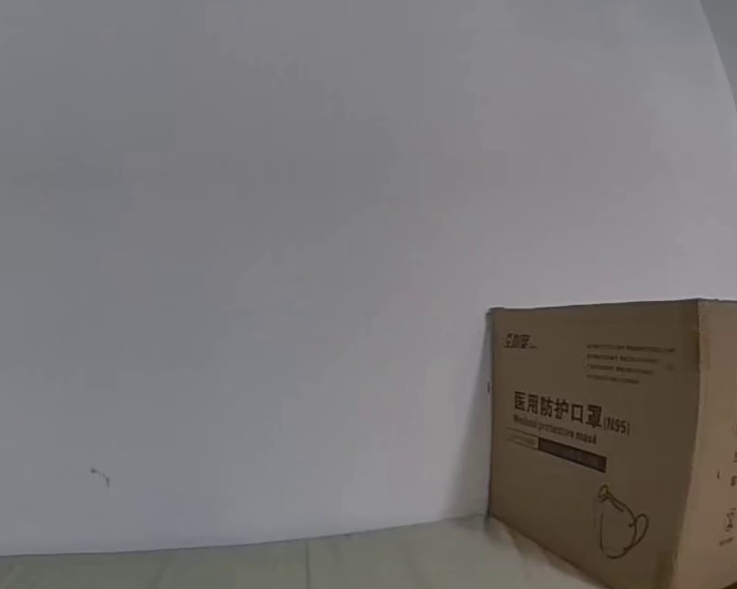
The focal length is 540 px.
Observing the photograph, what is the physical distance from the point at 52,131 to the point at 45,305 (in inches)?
15.36

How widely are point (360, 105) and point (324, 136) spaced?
0.431 ft

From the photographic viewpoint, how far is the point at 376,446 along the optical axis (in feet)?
3.91

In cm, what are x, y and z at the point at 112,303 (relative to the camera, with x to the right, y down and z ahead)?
(-51.6, 0.8, 100.1)

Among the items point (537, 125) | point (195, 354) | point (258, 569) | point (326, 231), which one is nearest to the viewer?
point (258, 569)

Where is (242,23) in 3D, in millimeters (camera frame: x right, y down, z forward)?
(-248, -653, 1168)

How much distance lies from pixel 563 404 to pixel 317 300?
0.56 meters

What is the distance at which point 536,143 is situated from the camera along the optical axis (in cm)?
144.4

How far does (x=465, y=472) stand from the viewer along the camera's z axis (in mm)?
1280

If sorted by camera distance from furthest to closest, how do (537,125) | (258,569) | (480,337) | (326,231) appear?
1. (537,125)
2. (480,337)
3. (326,231)
4. (258,569)

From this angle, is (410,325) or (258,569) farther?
(410,325)

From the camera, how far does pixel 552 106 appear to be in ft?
4.87

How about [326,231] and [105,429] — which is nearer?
[105,429]

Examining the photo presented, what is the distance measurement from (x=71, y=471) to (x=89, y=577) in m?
0.24

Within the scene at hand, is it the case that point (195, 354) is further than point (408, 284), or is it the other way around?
point (408, 284)

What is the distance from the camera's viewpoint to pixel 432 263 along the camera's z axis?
4.203 feet

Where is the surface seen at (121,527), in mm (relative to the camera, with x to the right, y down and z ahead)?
(-504, 494, 962)

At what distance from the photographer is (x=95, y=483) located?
952mm

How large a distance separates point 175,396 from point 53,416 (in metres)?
0.27

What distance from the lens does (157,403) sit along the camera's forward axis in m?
1.02

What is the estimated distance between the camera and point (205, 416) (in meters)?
1.05

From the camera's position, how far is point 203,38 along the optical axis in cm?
113.0

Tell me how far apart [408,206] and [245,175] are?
383 mm
